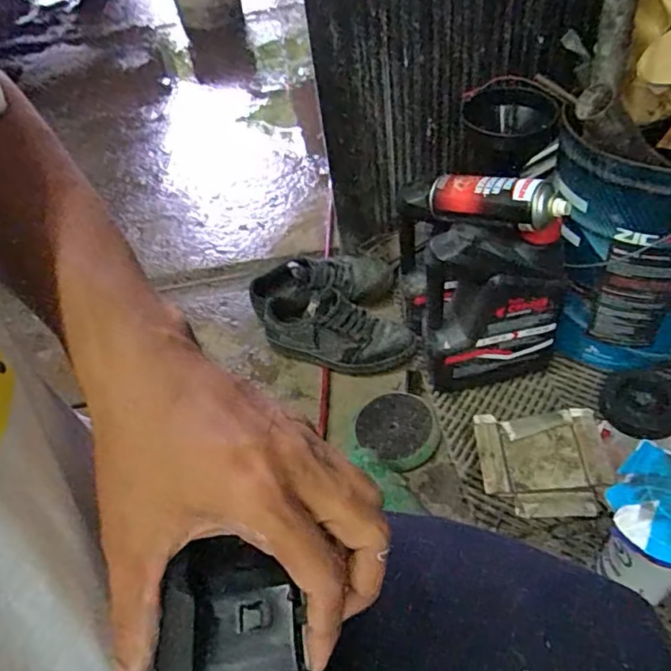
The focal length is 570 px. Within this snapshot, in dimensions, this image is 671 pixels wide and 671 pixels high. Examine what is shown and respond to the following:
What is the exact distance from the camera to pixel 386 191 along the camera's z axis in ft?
3.586

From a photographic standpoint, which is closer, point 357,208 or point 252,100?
point 357,208

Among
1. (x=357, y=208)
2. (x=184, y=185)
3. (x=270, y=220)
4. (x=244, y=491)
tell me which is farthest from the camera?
(x=184, y=185)

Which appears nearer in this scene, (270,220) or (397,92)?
(397,92)

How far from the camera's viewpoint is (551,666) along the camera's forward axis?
0.346m

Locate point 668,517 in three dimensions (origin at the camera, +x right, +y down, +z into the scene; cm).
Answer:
(32.0, 17.5, 51.7)

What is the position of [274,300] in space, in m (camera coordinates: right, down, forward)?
(-0.106, -0.062, 1.021)

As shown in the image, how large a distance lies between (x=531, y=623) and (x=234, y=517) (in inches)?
9.35

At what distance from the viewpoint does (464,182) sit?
2.482ft

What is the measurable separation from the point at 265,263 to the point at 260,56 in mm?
1357

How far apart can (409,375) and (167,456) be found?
74.3cm

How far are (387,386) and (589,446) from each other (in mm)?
340

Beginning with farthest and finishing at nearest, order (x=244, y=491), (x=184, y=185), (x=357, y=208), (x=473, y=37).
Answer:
(x=184, y=185)
(x=357, y=208)
(x=473, y=37)
(x=244, y=491)

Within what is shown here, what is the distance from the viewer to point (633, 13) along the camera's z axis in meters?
0.693

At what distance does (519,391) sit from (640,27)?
53.1cm

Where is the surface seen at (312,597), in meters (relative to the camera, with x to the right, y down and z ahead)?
(-0.009, 0.113, 0.245)

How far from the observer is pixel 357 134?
102.8 cm

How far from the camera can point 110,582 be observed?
25.1cm

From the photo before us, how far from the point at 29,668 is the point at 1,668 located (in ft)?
0.043

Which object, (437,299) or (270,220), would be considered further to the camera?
(270,220)

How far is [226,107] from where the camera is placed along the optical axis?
197.2 cm

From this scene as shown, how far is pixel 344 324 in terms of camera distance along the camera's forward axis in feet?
3.204

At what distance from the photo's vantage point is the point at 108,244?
321 millimetres
